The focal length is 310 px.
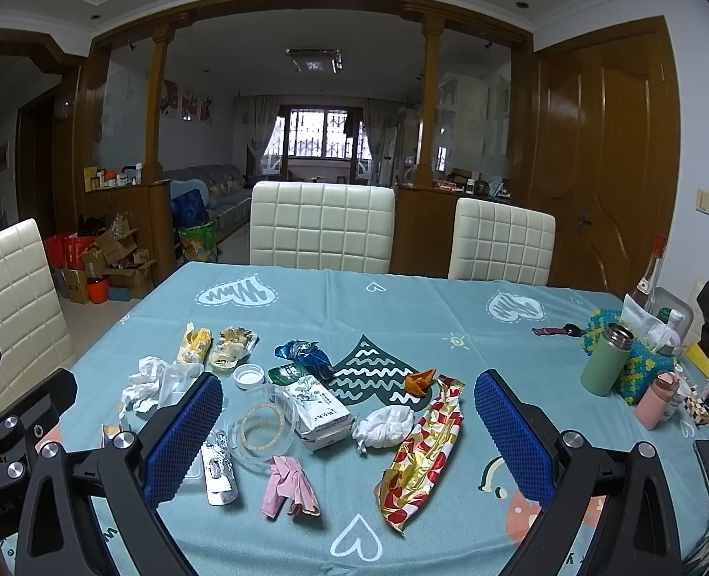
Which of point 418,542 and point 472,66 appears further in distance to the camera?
point 472,66

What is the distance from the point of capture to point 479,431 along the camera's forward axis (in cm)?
32.0

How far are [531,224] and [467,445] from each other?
32.92 inches

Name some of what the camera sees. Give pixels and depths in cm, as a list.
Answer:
- red-and-gold foil wrapper [423,451]: 28.2 cm
- worktop [448,291]: 69.7 cm

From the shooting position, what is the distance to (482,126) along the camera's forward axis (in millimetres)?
2313

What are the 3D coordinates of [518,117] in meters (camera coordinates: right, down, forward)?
(1.292, -1.345, 1.905)

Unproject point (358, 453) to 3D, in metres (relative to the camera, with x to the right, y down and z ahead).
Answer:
(0.005, 0.172, 0.288)

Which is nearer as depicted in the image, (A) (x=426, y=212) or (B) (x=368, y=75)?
(A) (x=426, y=212)

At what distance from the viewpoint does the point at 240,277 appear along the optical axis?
66.8cm

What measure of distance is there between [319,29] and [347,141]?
2.72 metres

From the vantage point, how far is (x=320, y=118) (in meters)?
4.95

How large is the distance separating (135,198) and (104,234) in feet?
1.24

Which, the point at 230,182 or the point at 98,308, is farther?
the point at 230,182

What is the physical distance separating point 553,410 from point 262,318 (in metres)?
0.49

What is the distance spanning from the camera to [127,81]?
1.75 metres

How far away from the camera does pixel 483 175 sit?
234.8 cm

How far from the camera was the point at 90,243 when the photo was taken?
1.74 m

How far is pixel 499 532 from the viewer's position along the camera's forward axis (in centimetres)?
19.5
